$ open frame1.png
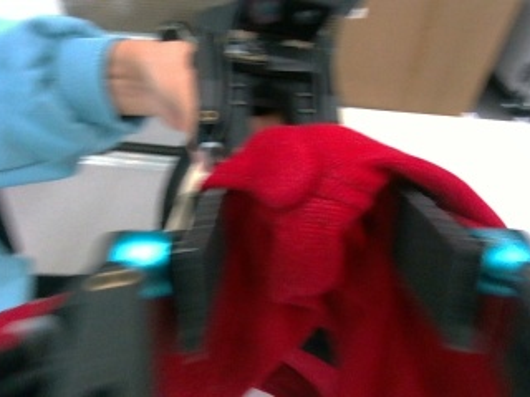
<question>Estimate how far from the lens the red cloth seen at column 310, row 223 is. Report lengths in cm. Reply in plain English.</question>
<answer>It's 8.6 cm away.</answer>
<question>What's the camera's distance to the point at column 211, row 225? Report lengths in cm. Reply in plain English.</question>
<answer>8.1 cm.</answer>
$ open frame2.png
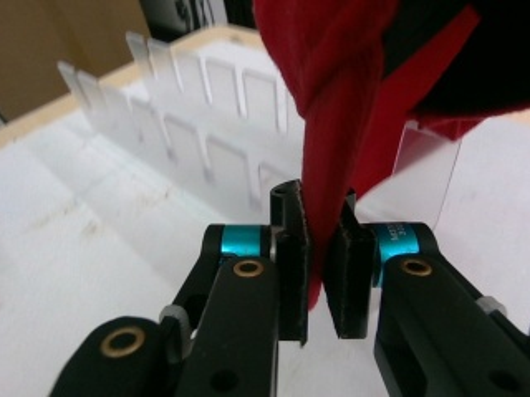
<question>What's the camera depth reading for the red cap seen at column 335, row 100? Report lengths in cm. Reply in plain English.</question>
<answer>Maybe 7.4 cm.</answer>
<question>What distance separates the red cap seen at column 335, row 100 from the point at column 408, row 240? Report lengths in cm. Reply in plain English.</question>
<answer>Approximately 3.6 cm.</answer>
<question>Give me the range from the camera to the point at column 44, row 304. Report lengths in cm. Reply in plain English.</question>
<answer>21.1 cm.</answer>
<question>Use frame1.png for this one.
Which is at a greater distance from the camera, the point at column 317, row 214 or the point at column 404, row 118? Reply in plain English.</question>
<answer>That would be the point at column 404, row 118.</answer>
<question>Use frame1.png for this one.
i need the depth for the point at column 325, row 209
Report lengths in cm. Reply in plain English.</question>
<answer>Roughly 8.7 cm from the viewpoint.</answer>
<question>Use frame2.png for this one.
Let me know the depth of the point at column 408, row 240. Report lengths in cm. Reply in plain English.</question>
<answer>Depth: 8.2 cm.</answer>
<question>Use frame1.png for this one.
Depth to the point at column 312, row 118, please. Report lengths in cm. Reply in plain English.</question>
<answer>Estimated at 18.8 cm.</answer>
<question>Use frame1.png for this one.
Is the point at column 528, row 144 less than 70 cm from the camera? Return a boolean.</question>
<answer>true</answer>
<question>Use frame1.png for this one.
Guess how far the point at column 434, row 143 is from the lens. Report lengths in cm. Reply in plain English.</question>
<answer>I'd estimate 51.1 cm.</answer>
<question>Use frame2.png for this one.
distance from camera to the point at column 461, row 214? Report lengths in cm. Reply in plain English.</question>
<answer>Roughly 21.1 cm from the viewpoint.</answer>
